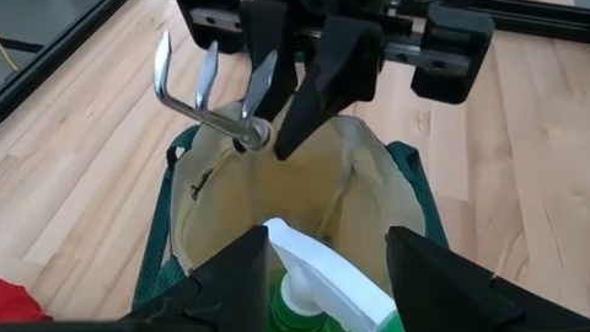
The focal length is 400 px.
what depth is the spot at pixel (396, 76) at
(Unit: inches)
approximately 21.1 inches
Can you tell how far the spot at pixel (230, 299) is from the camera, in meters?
approximately 0.068 meters
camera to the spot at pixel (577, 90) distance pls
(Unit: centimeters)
approximately 53.4 centimeters
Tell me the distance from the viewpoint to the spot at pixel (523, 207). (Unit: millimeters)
approximately 400 millimeters
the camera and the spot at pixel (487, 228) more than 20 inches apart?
no
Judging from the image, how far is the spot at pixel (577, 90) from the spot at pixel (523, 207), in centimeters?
approximately 24.6 centimeters
